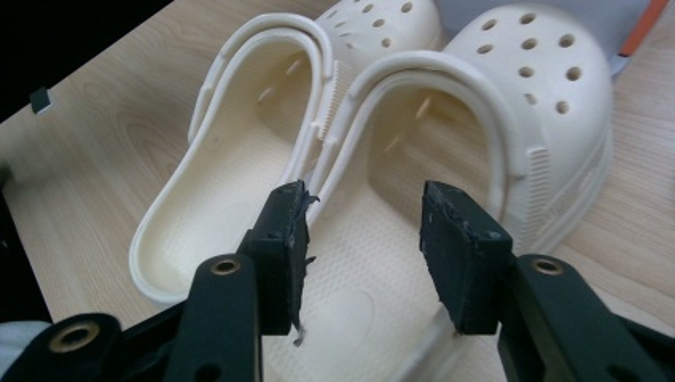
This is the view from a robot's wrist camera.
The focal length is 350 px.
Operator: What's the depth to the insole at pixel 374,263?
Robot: 7.8 inches
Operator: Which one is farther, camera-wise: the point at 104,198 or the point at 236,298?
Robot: The point at 104,198
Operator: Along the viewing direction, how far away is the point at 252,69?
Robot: 8.0 inches
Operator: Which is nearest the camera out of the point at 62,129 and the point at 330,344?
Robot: The point at 330,344
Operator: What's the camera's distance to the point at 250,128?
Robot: 9.3 inches
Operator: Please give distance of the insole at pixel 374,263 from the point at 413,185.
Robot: 2.3 inches
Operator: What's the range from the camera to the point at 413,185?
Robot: 8.7 inches
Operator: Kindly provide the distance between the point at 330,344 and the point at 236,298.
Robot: 5.2 inches
